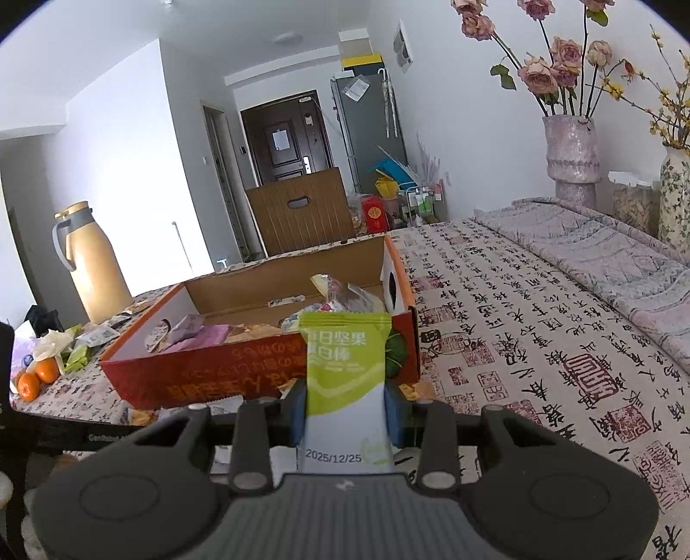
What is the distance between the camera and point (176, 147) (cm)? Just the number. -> 226.8
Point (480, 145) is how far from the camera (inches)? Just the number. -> 47.4
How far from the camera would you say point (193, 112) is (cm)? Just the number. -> 258.2
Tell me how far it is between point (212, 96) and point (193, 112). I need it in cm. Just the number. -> 82.3
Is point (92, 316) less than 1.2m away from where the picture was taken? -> Yes
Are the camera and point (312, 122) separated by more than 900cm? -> No
